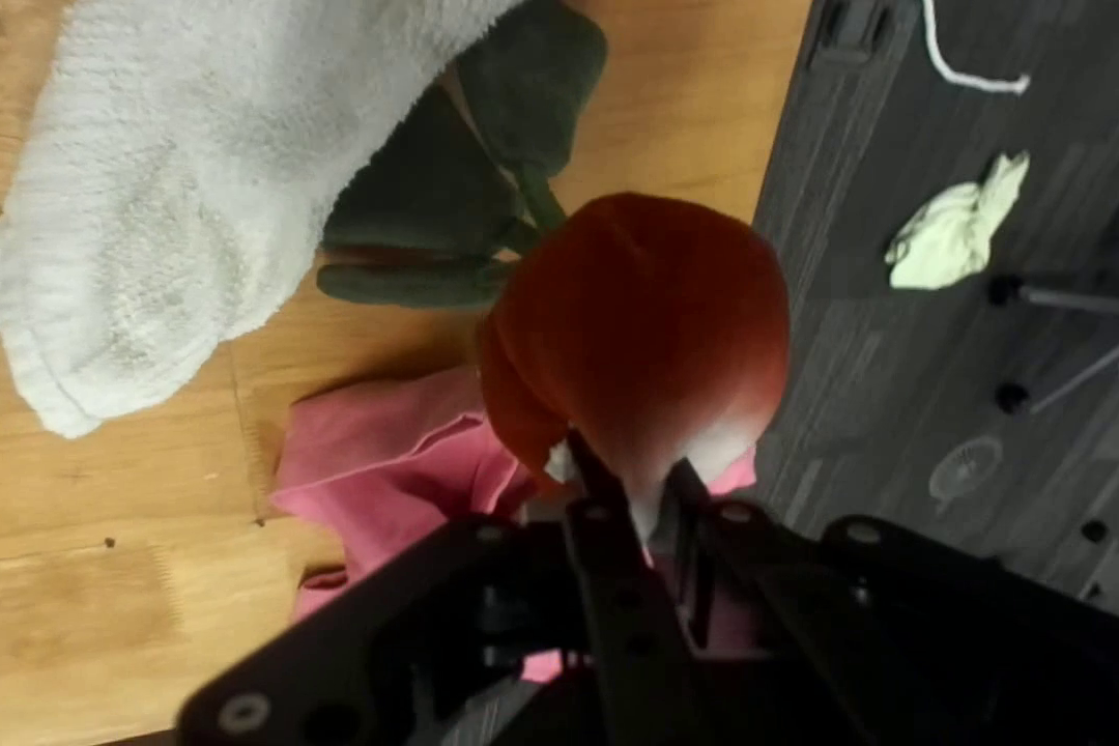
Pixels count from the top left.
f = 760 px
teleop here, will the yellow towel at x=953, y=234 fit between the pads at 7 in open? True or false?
False.
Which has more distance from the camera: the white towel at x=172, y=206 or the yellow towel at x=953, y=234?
The yellow towel.
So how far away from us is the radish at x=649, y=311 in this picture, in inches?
6.0 in.
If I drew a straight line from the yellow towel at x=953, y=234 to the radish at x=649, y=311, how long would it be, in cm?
145.0 cm.
